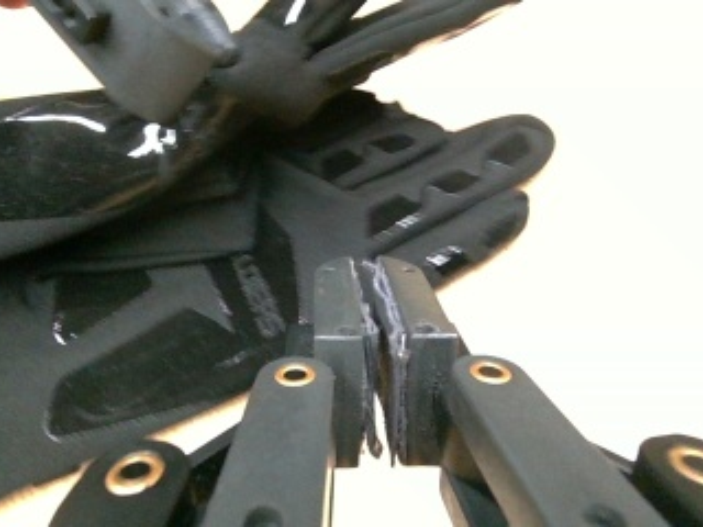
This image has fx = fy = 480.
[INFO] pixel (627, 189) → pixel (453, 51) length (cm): 9.5
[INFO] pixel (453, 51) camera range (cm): 21.6
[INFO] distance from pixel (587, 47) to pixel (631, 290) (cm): 12.5
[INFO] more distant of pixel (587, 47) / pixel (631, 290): pixel (587, 47)
